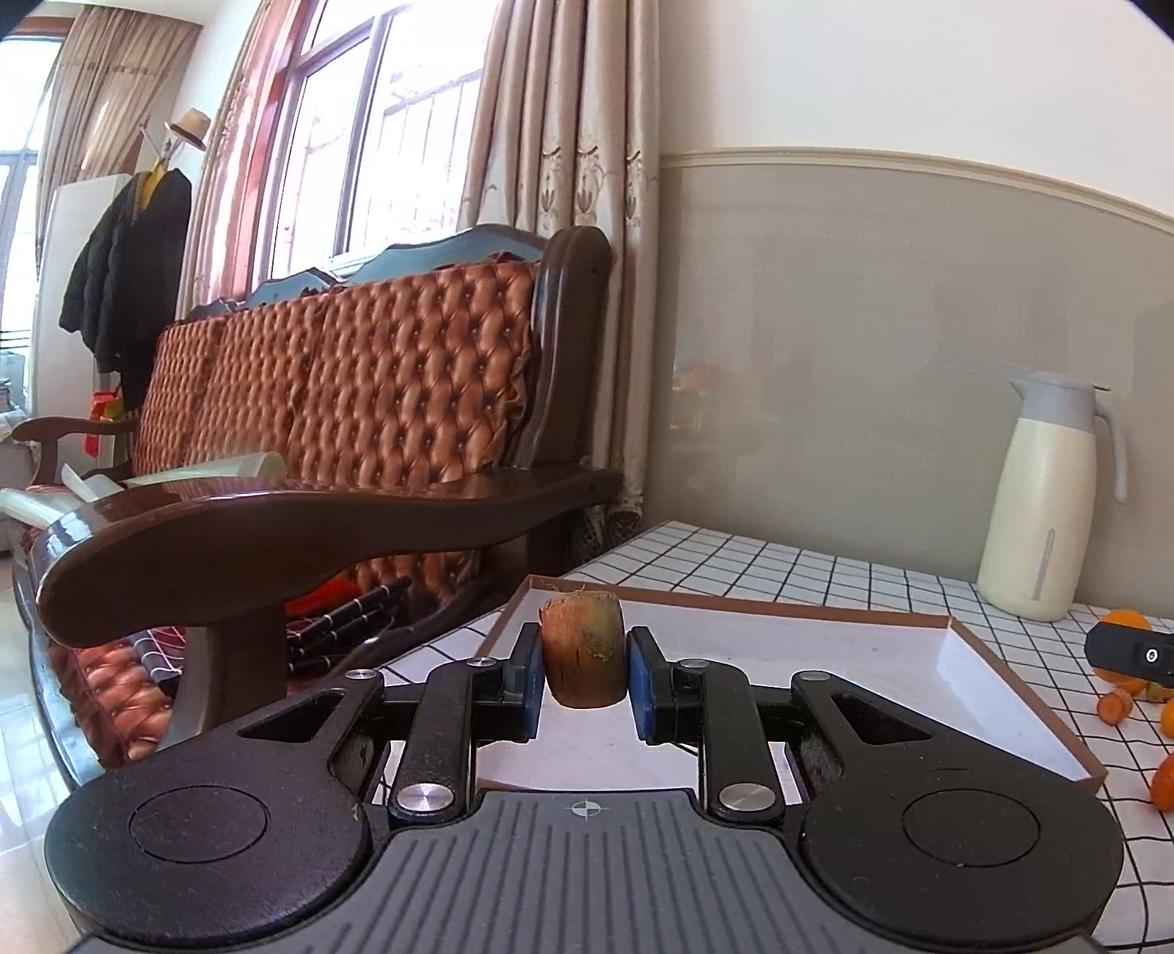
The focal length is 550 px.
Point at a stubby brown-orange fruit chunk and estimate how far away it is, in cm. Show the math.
Pixel: (584, 649)
Opposite edges: (579, 590), (591, 709)
Apparent size = √((591 − 579)² + (709 − 590)²) = 120 px
Actual size ≈ 3.0 cm
Depth = focal length × actual size ÷ apparent size = 550 × 3.0 ÷ 120 = 13.8 cm
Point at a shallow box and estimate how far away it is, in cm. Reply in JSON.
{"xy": [984, 660], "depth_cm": 29.2}
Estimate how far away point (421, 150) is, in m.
1.145
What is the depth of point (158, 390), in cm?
125.8
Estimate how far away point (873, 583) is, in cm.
55.4
